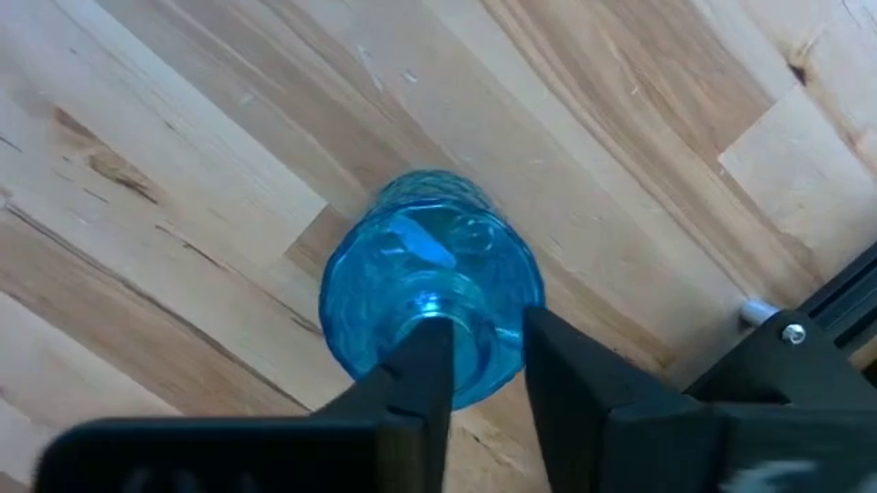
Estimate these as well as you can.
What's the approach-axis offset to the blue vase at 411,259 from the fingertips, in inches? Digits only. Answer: 0.4
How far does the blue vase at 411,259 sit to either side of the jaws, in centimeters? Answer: left 2.0
